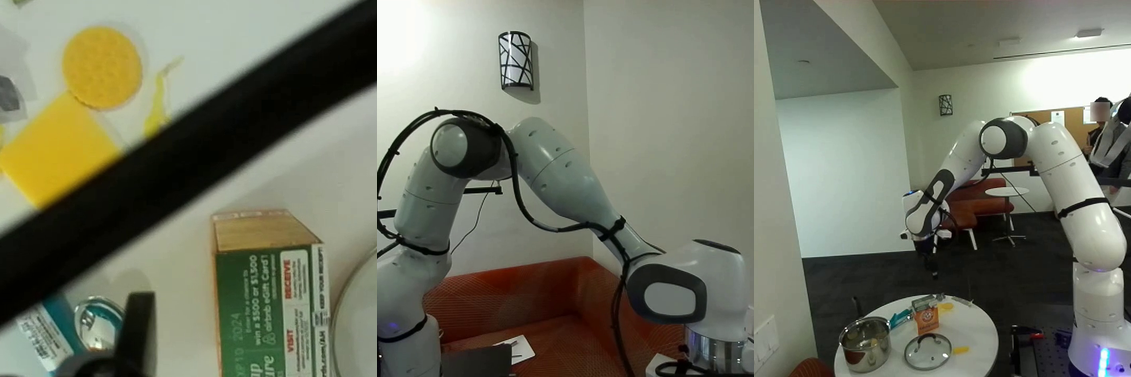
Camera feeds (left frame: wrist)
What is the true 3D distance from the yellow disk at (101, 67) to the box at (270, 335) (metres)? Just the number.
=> 0.197
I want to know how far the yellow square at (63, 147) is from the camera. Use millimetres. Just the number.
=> 364
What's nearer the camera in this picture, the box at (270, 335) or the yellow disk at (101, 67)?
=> box
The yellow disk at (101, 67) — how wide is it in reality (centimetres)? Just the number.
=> 4.8
